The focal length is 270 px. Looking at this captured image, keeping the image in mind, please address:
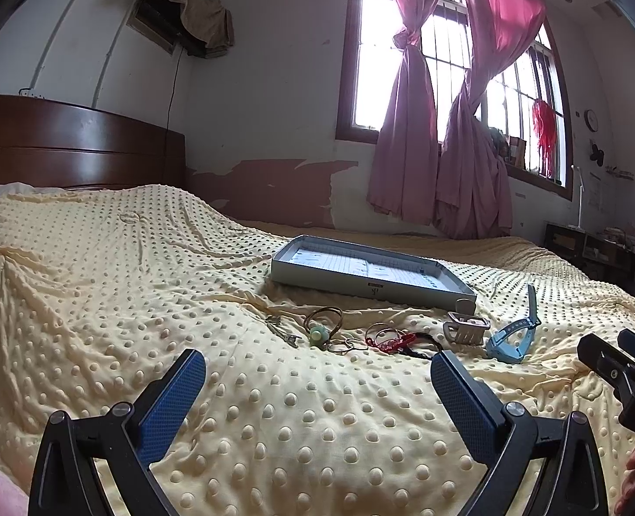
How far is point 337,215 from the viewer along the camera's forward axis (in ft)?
4.642

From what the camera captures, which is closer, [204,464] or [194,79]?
[204,464]

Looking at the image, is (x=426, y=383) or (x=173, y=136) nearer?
(x=426, y=383)

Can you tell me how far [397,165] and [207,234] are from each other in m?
1.016

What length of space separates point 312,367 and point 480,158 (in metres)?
1.532

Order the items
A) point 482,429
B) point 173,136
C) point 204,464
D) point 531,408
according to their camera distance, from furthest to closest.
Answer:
1. point 173,136
2. point 531,408
3. point 204,464
4. point 482,429

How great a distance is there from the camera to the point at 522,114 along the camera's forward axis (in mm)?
1249

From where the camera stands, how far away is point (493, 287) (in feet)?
1.705

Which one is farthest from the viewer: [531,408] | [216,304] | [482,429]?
[216,304]

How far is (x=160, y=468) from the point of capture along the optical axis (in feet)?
0.373

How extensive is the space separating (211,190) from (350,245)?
1.083 metres

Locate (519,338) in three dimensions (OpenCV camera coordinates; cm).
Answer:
(29.1, 11.0, 29.4)

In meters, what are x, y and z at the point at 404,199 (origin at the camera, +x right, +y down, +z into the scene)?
(0.433, -0.300, 1.285)

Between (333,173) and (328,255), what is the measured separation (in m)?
0.889

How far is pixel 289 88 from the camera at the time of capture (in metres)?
1.270

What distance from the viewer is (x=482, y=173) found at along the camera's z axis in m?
1.259

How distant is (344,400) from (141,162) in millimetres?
1204

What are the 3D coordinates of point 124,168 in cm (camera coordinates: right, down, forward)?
(-76.1, -36.9, 82.3)

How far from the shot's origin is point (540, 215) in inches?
51.41

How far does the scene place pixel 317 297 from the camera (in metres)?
0.399

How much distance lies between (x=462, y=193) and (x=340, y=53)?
3.426ft

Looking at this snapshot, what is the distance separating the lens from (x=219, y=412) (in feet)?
0.539

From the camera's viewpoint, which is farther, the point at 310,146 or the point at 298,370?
the point at 310,146
